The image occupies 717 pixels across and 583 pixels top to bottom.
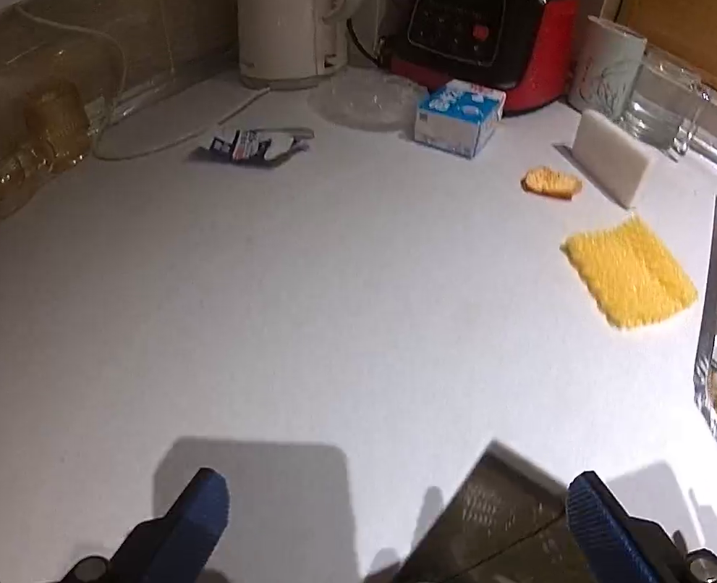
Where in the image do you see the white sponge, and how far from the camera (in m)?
(611, 158), 0.375 m

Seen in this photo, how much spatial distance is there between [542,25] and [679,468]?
46.2 centimetres

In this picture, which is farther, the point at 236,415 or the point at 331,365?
the point at 331,365

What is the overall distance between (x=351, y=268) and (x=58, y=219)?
30.6 cm

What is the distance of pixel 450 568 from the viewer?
0.580 feet

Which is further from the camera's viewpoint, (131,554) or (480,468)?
(480,468)

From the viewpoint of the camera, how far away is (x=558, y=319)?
0.279m

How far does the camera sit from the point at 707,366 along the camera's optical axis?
25.2 cm

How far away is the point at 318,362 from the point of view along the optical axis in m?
0.256

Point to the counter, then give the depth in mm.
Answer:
(260, 324), 275 mm

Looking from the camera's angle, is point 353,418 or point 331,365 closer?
point 353,418

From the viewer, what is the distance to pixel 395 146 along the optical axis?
425 millimetres

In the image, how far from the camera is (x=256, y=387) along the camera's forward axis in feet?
0.801

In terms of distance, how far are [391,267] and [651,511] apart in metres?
0.230

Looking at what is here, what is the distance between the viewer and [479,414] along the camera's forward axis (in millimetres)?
232

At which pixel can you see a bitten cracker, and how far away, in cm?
[551, 183], 37.7 cm

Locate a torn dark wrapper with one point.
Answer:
(253, 147)

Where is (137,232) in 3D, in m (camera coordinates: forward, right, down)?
(0.341, -0.185, -0.054)

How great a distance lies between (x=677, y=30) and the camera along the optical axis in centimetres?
49.4

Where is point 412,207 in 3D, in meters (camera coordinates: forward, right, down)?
(0.355, 0.042, -0.069)

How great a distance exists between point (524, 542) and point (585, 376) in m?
0.114
